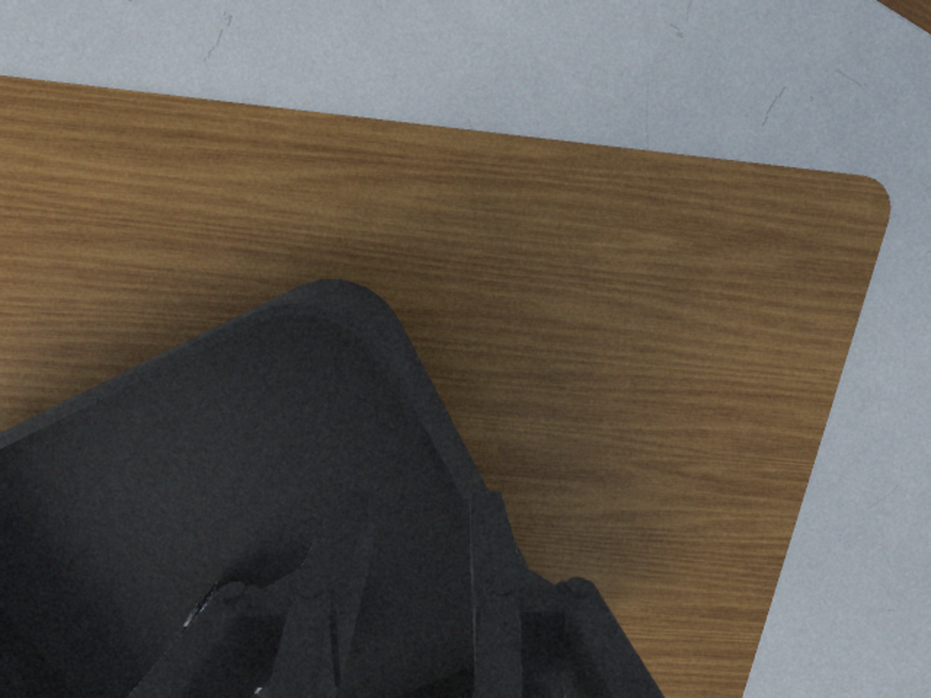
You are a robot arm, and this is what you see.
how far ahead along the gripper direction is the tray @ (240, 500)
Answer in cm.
5.1 centimetres
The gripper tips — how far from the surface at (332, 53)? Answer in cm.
14.0 centimetres
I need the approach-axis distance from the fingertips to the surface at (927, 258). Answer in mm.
59 millimetres
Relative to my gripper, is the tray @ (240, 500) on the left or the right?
left
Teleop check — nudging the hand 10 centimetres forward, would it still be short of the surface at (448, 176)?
nope
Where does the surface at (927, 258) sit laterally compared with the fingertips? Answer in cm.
right by 17.4 centimetres
